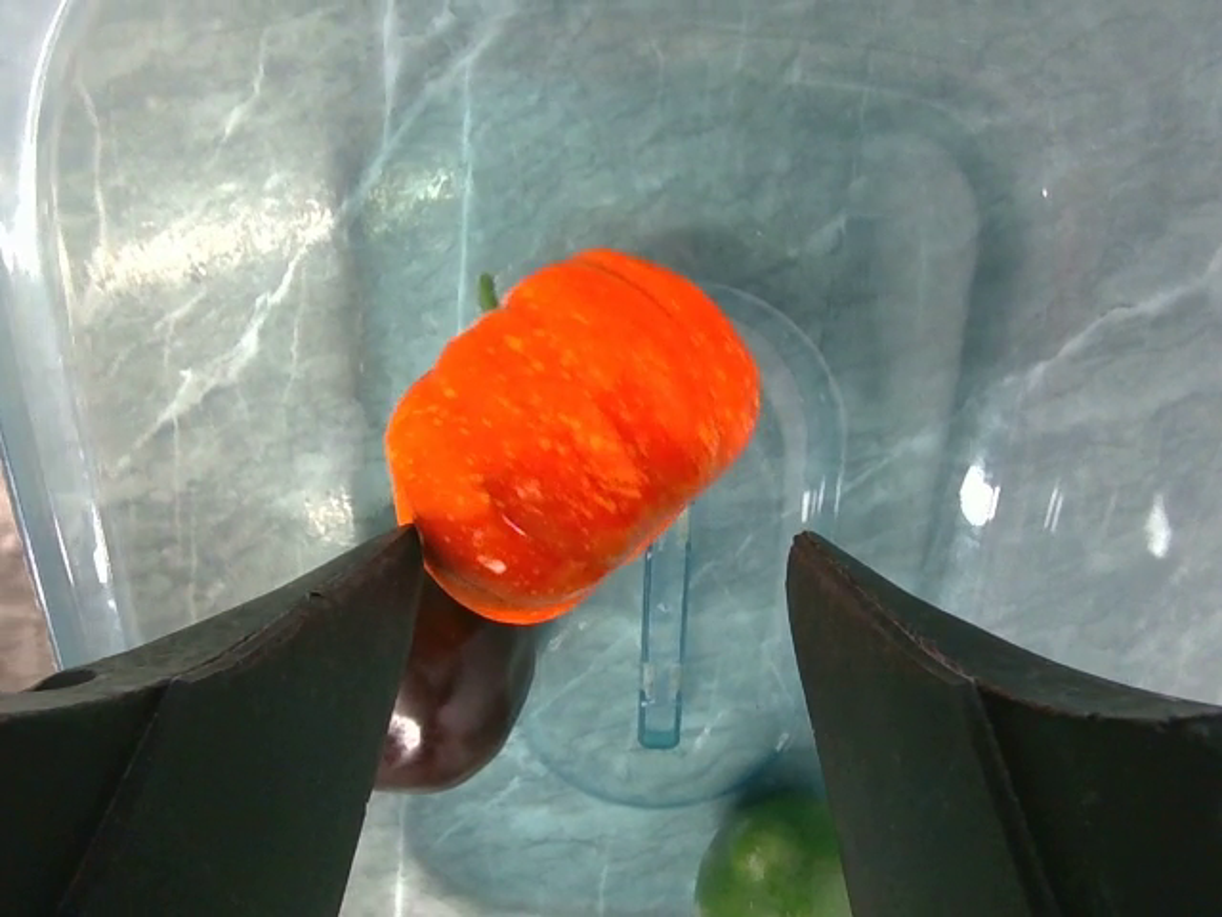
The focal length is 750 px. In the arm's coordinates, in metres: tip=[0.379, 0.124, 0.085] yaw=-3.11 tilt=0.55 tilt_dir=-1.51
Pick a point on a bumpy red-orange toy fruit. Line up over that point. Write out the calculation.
Bumpy red-orange toy fruit: pixel (583, 411)
Where the gripper would land: (598, 547)
Gap right in the picture ~ -0.002 m
Gap up in the picture ~ 0.031 m
Picture right, in the arm's axes = (cos(yaw), sin(yaw)) = (cos(-3.11), sin(-3.11)) = (-1.000, -0.032)
Picture up, in the arm's axes = (-sin(yaw), cos(yaw)) = (0.032, -1.000)
Move = gap right * picture right + gap up * picture up = -0.002 * (-1.000, -0.032) + 0.031 * (0.032, -1.000) = (0.003, -0.031) m
Target = tip + move = (0.379, 0.124) + (0.003, -0.031) = (0.382, 0.093) m
Distance to move = sqrt(0.003**2 + (-0.031)**2) = 0.031 m
Lined up before moving (within 0.02 m)? 0.031 >= 0.02, so no
